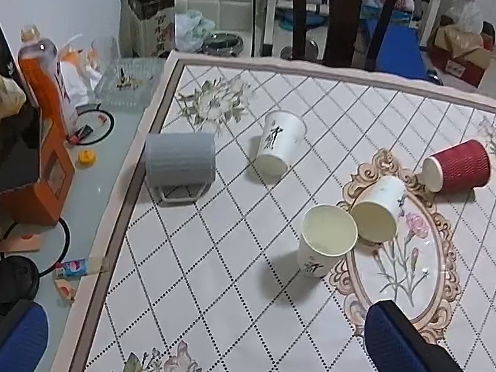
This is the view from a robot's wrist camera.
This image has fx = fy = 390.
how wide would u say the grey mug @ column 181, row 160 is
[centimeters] around 10.2 cm
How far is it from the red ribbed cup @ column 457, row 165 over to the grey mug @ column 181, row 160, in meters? around 0.450 m
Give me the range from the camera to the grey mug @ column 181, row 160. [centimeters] around 55.4 cm
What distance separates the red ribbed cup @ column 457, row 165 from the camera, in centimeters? around 53.9 cm
